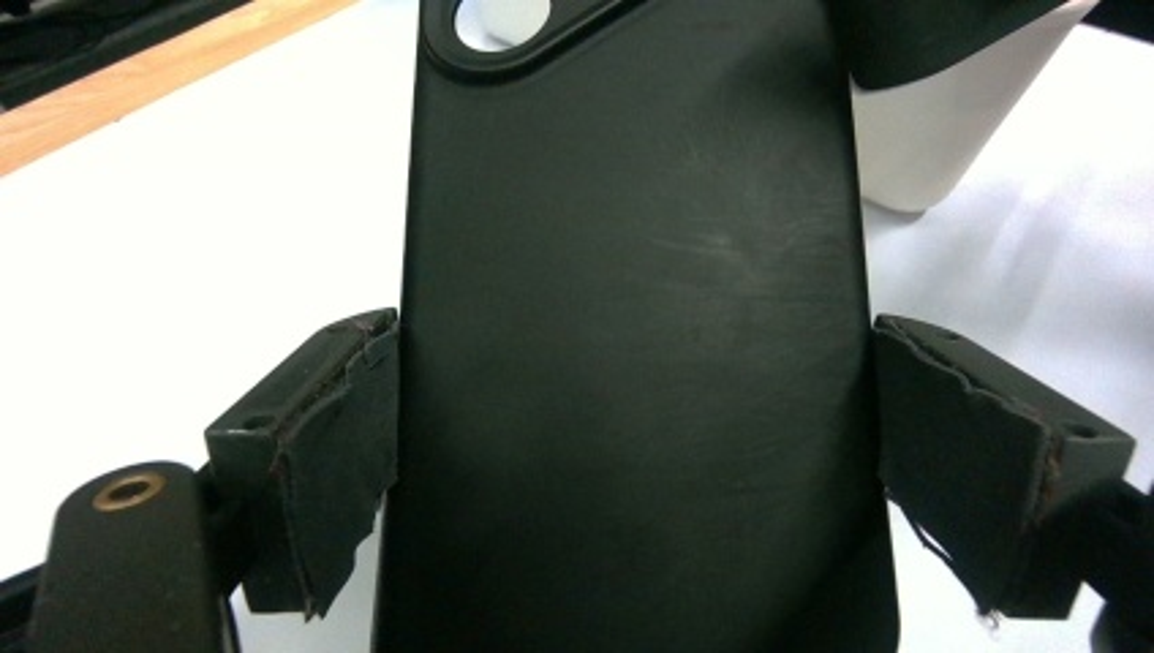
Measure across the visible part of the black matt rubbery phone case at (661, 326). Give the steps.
True size ≈ 6.7 cm
Edges: (401, 326), (866, 326)
Size in pixels = 866 − 401 = 465 px
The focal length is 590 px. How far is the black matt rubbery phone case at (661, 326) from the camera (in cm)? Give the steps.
Distance from the camera = focal length × true size / size in pixels = 590 × 6.7 / 465 = 8.5 cm
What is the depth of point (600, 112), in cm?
8.9
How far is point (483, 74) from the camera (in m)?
0.091
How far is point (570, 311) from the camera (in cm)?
8.4
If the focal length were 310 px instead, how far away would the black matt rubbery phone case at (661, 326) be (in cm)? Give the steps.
Distance from the camera = focal length × true size / size in pixels = 310 × 6.7 / 465 = 4.5 cm
